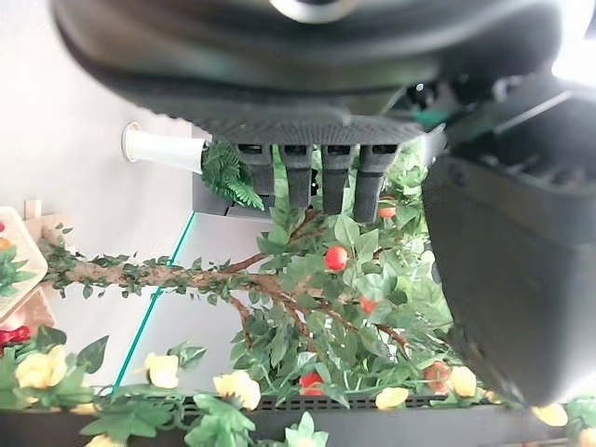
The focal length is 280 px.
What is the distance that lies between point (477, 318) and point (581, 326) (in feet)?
0.085

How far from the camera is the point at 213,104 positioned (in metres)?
0.062

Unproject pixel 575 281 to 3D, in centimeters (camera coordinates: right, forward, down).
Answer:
(6.3, 6.8, 1.2)

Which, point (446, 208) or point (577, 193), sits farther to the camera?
point (446, 208)

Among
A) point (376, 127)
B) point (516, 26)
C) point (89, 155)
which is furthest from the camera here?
point (89, 155)

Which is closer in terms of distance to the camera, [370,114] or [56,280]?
[370,114]

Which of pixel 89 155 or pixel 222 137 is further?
pixel 89 155

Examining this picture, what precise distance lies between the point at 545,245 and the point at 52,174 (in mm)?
1496

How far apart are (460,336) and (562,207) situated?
0.195 ft

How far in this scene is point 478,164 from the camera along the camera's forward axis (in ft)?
0.236

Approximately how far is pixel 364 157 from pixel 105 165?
175.9 cm

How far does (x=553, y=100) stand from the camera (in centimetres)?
6.0

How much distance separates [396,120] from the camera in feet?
0.224

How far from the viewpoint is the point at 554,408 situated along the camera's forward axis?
245 mm

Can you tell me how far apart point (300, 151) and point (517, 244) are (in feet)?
0.297

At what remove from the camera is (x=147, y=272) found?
109.8 cm

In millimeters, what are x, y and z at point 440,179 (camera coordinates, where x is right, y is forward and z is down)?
(39, 85, -16)

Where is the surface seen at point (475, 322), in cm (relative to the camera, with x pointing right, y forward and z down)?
(5.5, 9.5, 3.0)

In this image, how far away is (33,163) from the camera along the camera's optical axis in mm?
999

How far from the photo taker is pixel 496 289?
83 millimetres

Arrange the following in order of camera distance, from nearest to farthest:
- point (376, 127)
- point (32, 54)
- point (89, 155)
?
point (376, 127)
point (32, 54)
point (89, 155)

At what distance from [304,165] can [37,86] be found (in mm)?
1333

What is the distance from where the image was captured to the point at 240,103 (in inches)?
2.41
